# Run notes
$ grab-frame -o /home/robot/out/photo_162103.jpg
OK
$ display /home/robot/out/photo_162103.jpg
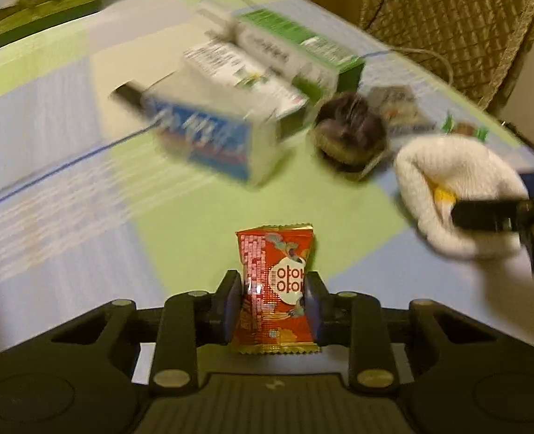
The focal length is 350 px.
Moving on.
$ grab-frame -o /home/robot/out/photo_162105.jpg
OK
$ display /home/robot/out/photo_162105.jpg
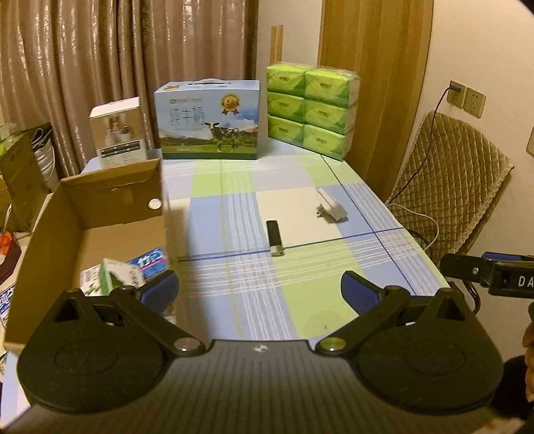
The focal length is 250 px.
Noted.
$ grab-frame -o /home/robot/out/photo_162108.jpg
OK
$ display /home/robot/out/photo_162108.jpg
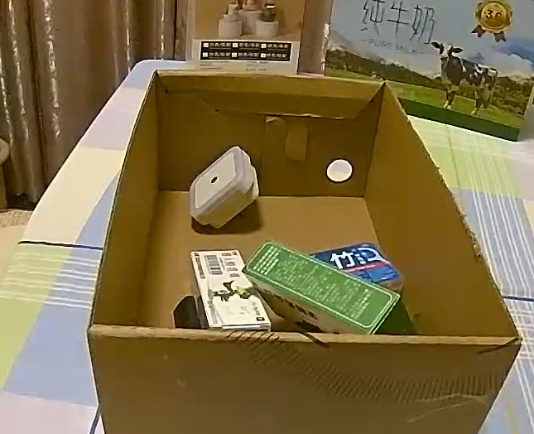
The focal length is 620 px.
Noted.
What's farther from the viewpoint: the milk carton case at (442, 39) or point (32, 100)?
Point (32, 100).
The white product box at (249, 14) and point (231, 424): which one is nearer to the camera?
Point (231, 424) is nearer the lens.
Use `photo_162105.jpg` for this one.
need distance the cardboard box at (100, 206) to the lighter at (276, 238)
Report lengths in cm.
35.0 cm or so.
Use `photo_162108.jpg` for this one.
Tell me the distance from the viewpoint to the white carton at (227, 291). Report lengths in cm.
Roughly 42.5 cm from the viewpoint.
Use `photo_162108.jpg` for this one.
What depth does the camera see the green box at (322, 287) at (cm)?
37.9 cm.
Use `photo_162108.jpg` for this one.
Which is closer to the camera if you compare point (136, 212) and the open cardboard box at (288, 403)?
The open cardboard box at (288, 403), it seems.
